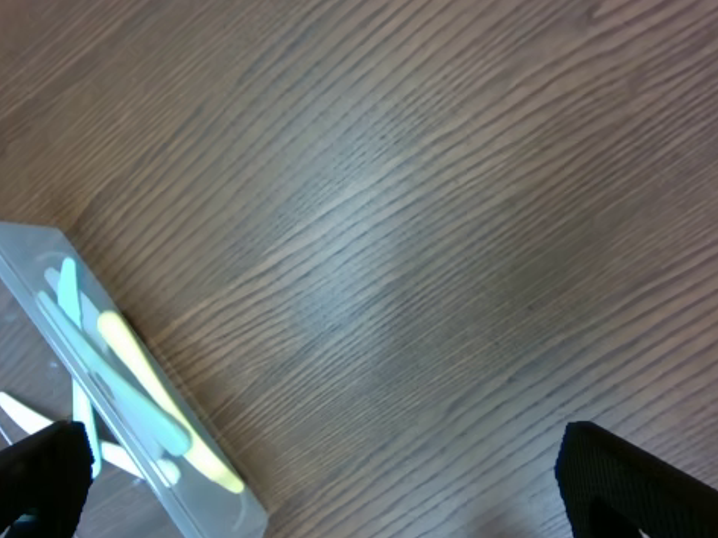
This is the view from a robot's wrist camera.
- How far is the spot at pixel 228,151 from where the picture was taken? Roughly is fine.
- 36cm
- Give the depth of the spot at pixel 677,93 relative to the camera. Roughly is fine.
- 33cm
- how far is it the spot at pixel 228,151 to the spot at pixel 677,93
Roughly is fine.
- 30cm
- What's the z-distance of the spot at pixel 273,411 from the camera? Roughly is fine.
- 37cm
- Give me the depth of the spot at pixel 563,76. Roughly is fine.
- 33cm
- From this vantage point, how far off is the spot at pixel 193,256? Roughly is fine.
- 37cm
- How far does the spot at pixel 443,90 lie from the point of view of this shot? Roughly is fine.
- 34cm
